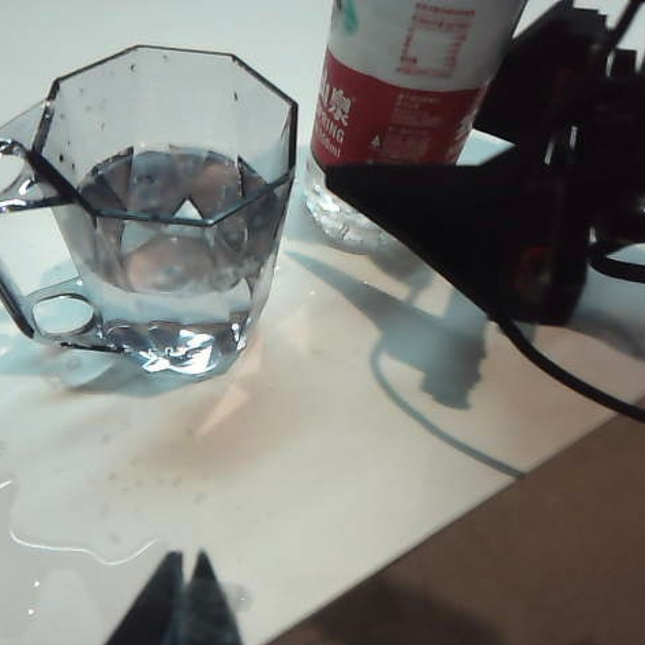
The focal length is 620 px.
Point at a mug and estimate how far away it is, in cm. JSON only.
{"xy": [158, 150], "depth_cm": 22.9}
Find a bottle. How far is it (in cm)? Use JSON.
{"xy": [409, 64], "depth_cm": 21.7}
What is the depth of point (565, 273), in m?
0.199
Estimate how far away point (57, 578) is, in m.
0.211
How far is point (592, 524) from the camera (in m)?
0.231
